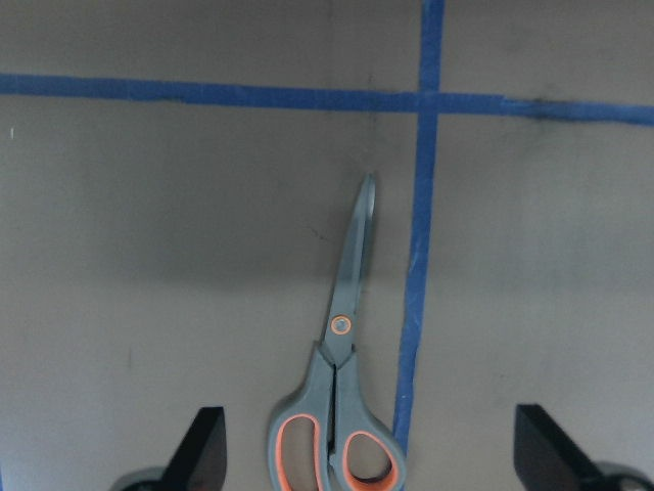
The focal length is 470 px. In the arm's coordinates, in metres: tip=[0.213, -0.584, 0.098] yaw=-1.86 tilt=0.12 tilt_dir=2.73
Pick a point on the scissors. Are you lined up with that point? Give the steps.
Scissors: pixel (330, 401)
Where the gripper would land: (355, 312)
Gap right in the image ≈ -0.014 m
Gap up in the image ≈ -0.051 m
Image right, in the arm's axes = (cos(yaw), sin(yaw)) = (cos(-1.86), sin(-1.86)) = (-0.285, -0.958)
Image up, in the arm's axes = (-sin(yaw), cos(yaw)) = (0.958, -0.285)
Move = gap right · image right + gap up · image up = -0.014 · (-0.285, -0.958) + (-0.051) · (0.958, -0.285) = (-0.045, 0.028) m
Goal = tip + move = (0.213, -0.584) + (-0.045, 0.028) = (0.168, -0.556) m
Length of the move = √((-0.045)² + 0.028²) = 0.053 m
Lined up (within 0.02 m)? 0.053 ≥ 0.02, so no
